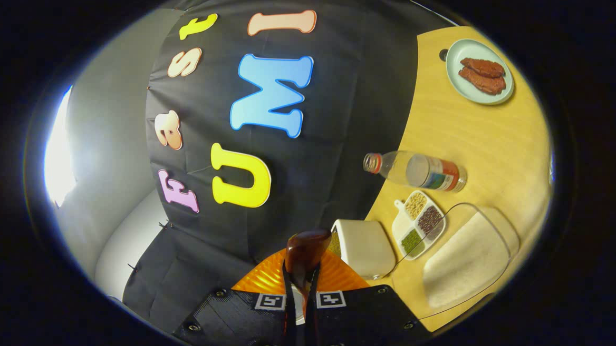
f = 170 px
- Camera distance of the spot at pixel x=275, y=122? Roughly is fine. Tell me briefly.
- 0.58 m.
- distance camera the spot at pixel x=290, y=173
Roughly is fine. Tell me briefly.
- Around 0.66 m.
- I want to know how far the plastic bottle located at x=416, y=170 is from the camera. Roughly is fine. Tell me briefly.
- Around 0.22 m.
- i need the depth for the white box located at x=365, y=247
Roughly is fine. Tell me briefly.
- 0.39 m or so.
